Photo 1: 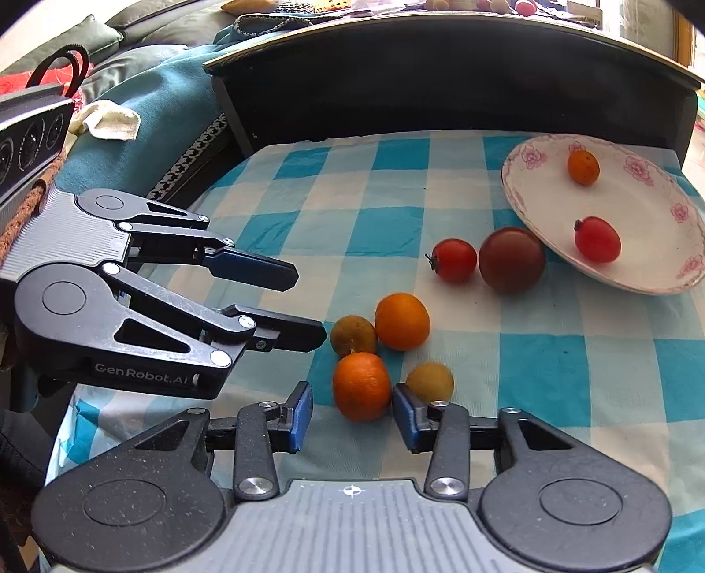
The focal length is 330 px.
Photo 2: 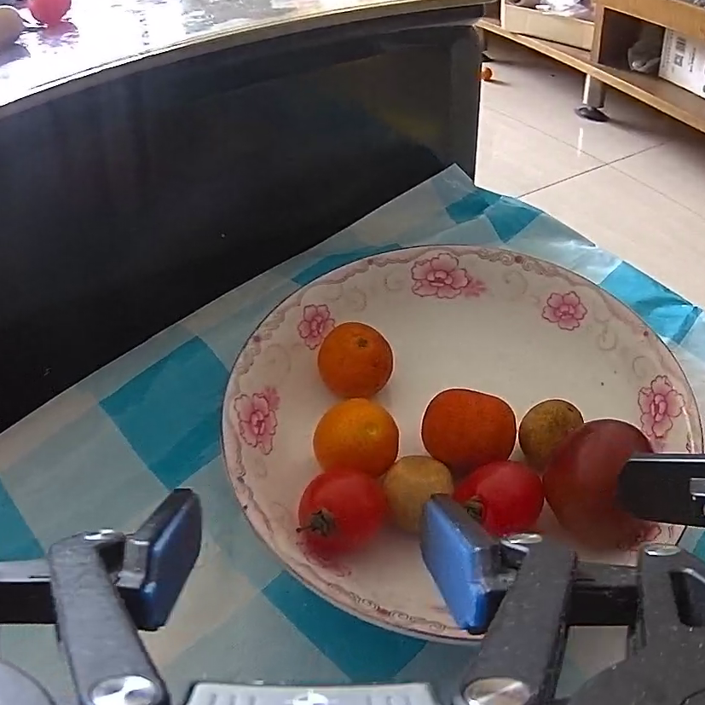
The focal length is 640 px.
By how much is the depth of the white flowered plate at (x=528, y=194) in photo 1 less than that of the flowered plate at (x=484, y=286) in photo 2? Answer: 3 in
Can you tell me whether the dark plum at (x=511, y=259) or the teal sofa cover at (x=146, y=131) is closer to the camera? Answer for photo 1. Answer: The dark plum
